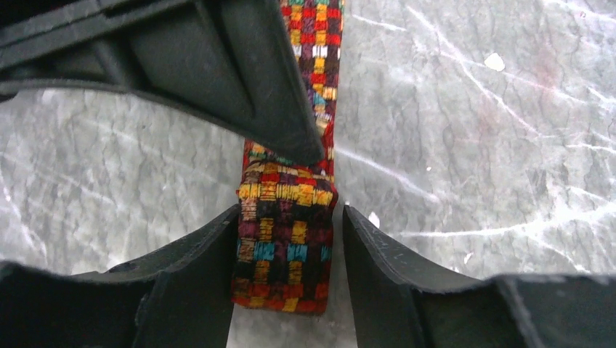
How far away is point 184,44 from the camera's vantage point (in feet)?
0.351

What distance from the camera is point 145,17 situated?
0.313 feet

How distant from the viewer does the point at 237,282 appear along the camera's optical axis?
4.70 inches

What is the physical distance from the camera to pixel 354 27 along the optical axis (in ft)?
0.570

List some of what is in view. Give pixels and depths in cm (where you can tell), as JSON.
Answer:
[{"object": "tie", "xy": [287, 254]}, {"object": "worktop", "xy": [472, 146], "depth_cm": 15.7}]

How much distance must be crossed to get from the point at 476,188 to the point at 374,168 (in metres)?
0.051

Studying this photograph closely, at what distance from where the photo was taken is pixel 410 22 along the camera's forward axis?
172 millimetres

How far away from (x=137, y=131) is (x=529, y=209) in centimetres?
20.5

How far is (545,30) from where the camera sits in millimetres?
166

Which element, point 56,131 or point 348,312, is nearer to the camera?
point 348,312

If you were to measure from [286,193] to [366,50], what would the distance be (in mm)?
97

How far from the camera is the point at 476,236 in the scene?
0.149 metres

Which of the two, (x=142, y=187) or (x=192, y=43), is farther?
(x=142, y=187)

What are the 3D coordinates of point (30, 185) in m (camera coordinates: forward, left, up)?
(0.168, 0.150, -0.005)

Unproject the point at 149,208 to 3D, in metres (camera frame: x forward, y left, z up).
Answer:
(0.162, 0.082, -0.017)

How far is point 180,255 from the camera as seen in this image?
8.5 centimetres

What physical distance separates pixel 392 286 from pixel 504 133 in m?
0.131

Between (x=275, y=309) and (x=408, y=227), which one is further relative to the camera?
(x=408, y=227)
